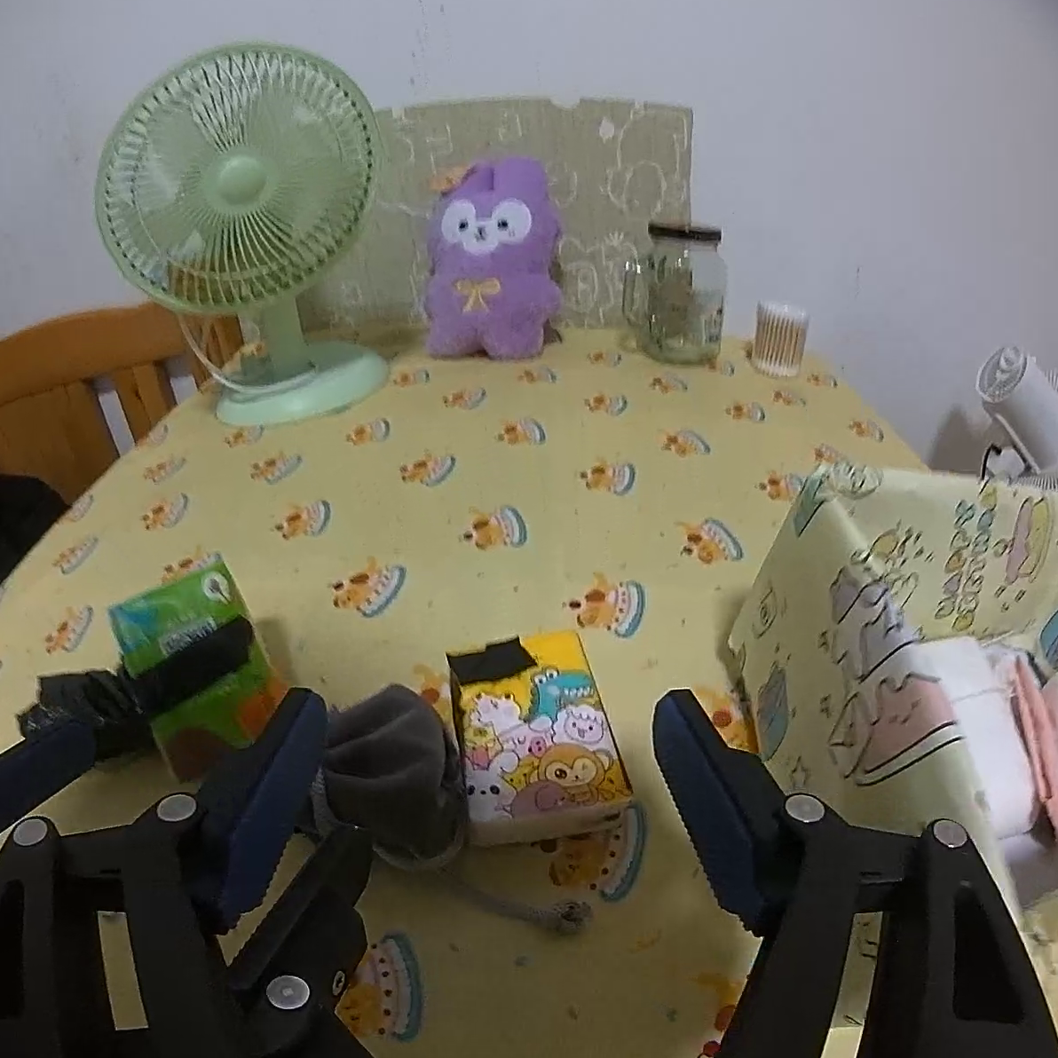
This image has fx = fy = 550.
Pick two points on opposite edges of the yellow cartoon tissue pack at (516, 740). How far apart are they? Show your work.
Real size ≈ 5.0 cm
Edge pixels: (461, 750), (611, 725)
Apparent size = √((611 - 461)² + (750 - 725)²) = 152 px
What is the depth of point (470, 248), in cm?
46.4
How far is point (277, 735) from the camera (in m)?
0.093
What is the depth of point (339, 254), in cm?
37.3
